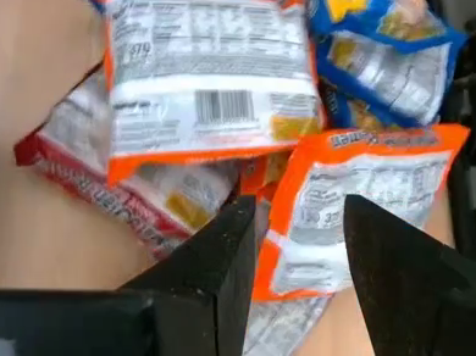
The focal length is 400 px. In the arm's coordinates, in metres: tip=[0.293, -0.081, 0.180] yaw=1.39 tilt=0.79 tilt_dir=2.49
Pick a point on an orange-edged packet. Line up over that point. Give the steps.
Orange-edged packet: at (358, 181)
Going straight down, the gripper lands at: (165, 251)
Error right in the picture: about 0.088 m
Error up in the picture: about 0.035 m
Picture right, in the arm's axes = (cos(yaw), sin(yaw)) = (cos(1.39), sin(1.39)) = (0.180, 0.984)
Picture up, in the arm's axes = (-sin(yaw), cos(yaw)) = (-0.984, 0.180)
Move = error right * picture right + error up * picture up = 0.088 * (0.180, 0.984) + 0.035 * (-0.984, 0.180) = (-0.019, 0.093) m
New position = tip + move = (0.293, -0.081) + (-0.019, 0.093) = (0.274, 0.012) m
Length of the move = sqrt((-0.019)^2 + 0.093^2) = 0.095 m
Lined up to begin with (within 0.02 m)? 0.095 >= 0.02, so no
